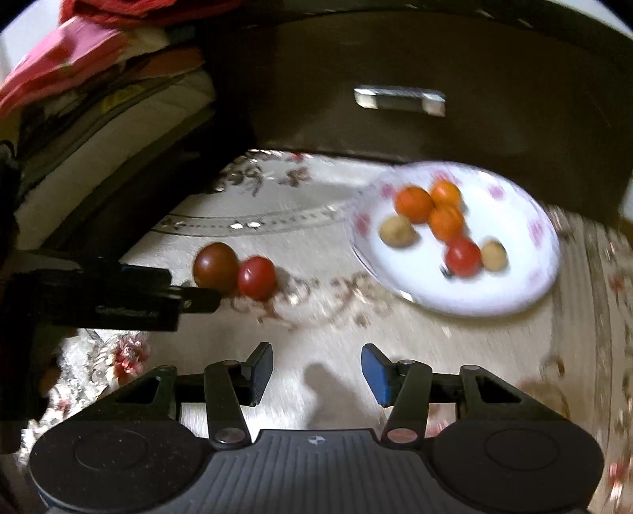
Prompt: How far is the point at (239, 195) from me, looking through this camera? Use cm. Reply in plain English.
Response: The range from the camera to the point at (239, 195) is 34.2 cm.

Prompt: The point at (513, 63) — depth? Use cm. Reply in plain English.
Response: From where the picture was taken, the point at (513, 63) is about 16.3 cm away.

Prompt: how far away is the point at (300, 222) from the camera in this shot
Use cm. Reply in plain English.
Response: The depth at the point at (300, 222) is 28.9 cm.

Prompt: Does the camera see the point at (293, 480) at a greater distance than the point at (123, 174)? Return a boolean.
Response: False

